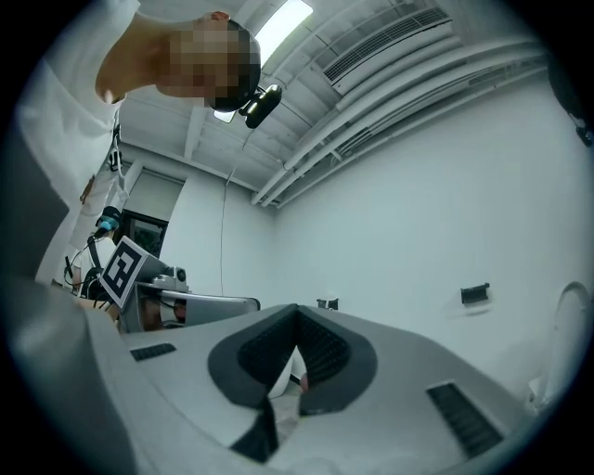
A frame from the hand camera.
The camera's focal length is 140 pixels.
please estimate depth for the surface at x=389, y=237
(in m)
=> 0.973 m
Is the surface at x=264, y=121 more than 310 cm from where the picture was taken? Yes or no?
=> no
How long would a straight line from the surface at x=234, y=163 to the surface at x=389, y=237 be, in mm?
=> 2202 mm
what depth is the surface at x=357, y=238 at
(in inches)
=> 46.9 in
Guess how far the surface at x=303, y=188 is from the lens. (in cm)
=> 188.4 cm
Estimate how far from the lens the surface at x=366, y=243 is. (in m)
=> 1.116 m
